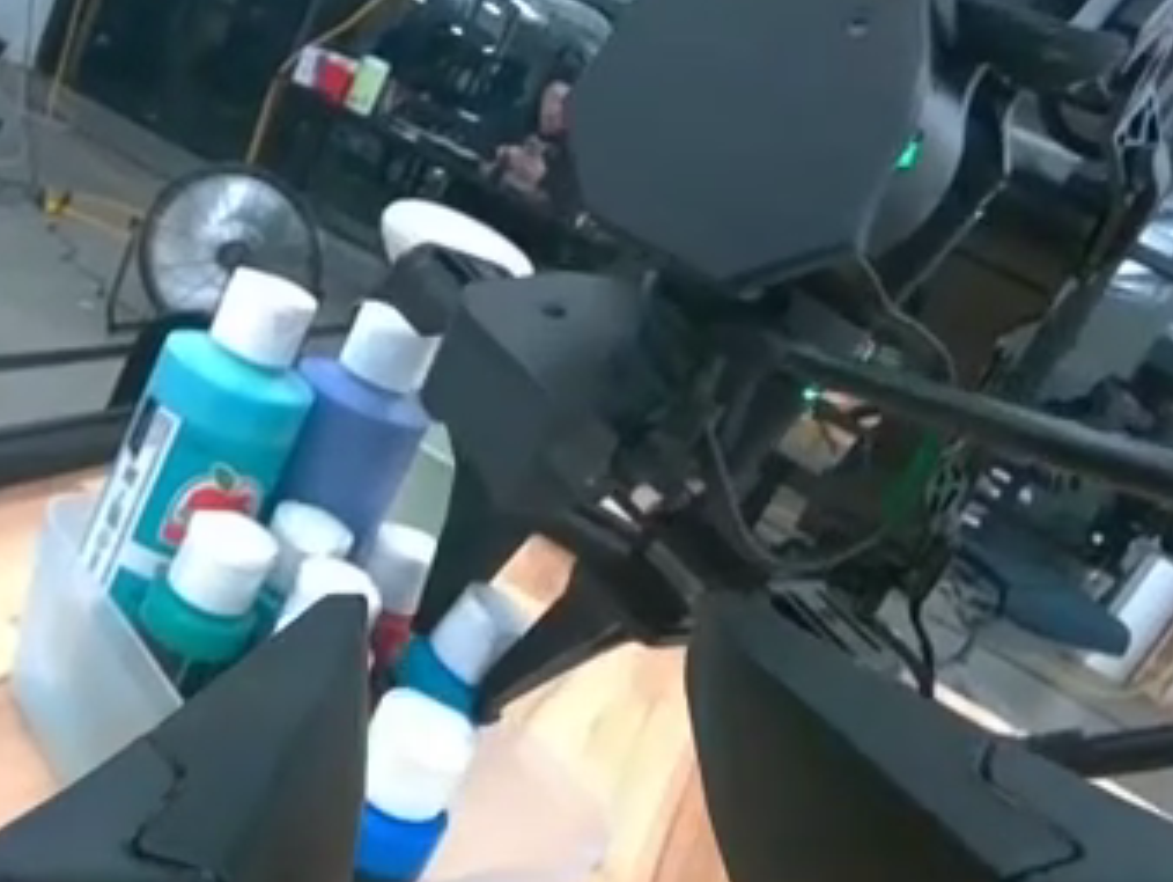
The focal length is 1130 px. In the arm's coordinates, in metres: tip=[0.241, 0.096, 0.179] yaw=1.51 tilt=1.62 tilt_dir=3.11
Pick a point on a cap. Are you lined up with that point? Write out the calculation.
Cap: at (265, 314)
Where the gripper would land if lowered vertically: below the image
Gap right in the image ≈ -0.055 m
Gap up in the image ≈ 0.236 m
Image right, in the arm's axes = (cos(yaw), sin(yaw)) = (cos(1.51), sin(1.51)) = (0.061, 0.998)
Image up, in the arm's axes = (-sin(yaw), cos(yaw)) = (-0.998, 0.061)
Move = gap right × image right + gap up × image up = -0.055 × (0.061, 0.998) + 0.236 × (-0.998, 0.061) = (-0.239, -0.040) m
Goal = tip + move = (0.241, 0.096) + (-0.239, -0.040) = (0.002, 0.056) m
Distance to move = √((-0.239)² + (-0.040)²) = 0.242 m
Lined up (within 0.02 m)? 0.242 ≥ 0.02, so no
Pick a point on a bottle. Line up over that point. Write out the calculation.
Bottle: at (216, 418)
Where the gripper would land if lowered vertically: below the image
Gap right in the image ≈ -0.056 m
Gap up in the image ≈ 0.221 m
Image right, in the arm's axes = (cos(yaw), sin(yaw)) = (cos(1.51), sin(1.51)) = (0.061, 0.998)
Image up, in the arm's axes = (-sin(yaw), cos(yaw)) = (-0.998, 0.061)
Move = gap right × image right + gap up × image up = -0.056 × (0.061, 0.998) + 0.221 × (-0.998, 0.061) = (-0.224, -0.042) m
Goal = tip + move = (0.241, 0.096) + (-0.224, -0.042) = (0.017, 0.054) m
Distance to move = √((-0.224)² + (-0.042)²) = 0.228 m
Already lined up (within 0.02 m)? 0.228 ≥ 0.02, so no
